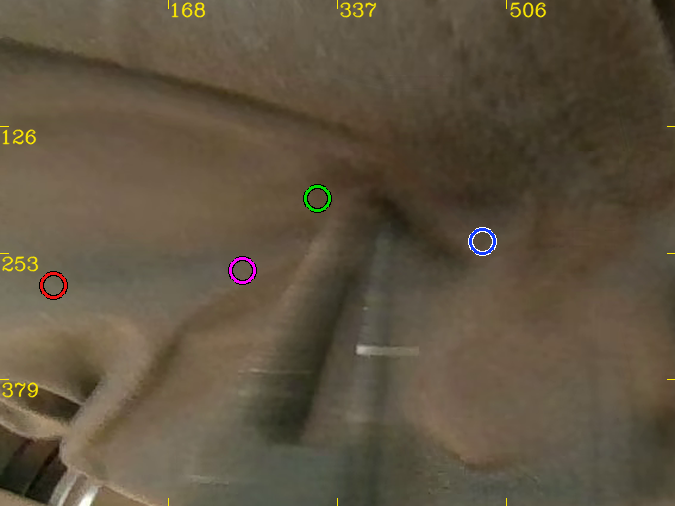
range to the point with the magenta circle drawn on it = 13.9 cm
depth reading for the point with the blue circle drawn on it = 11.6 cm
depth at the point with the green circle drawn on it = 12.4 cm
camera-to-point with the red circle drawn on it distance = 15.3 cm
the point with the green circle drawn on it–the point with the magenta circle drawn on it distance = 2.3 cm
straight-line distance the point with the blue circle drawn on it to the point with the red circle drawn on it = 8.3 cm
